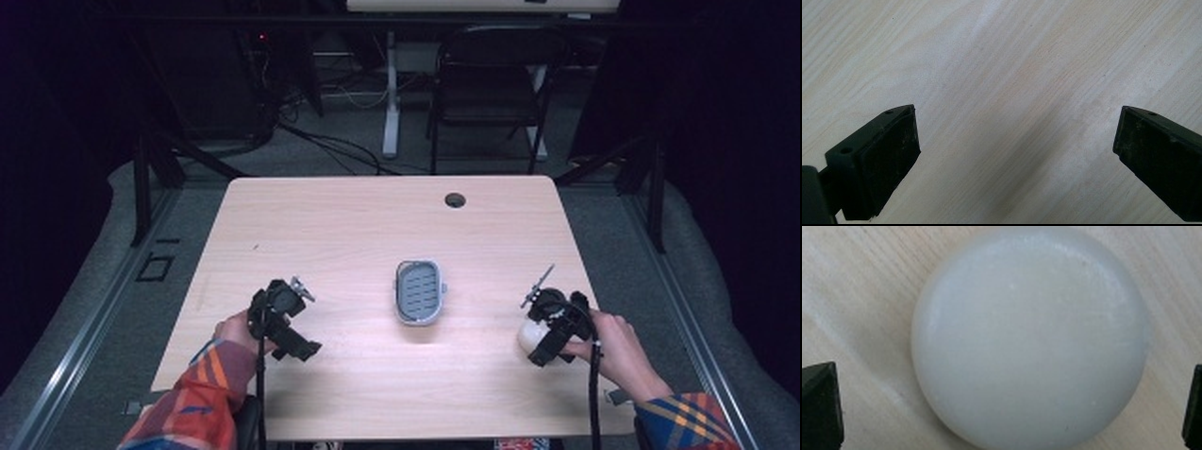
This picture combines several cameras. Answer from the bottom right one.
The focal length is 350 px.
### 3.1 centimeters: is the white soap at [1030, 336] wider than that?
Yes.

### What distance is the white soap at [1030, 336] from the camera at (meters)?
Around 0.09 meters.

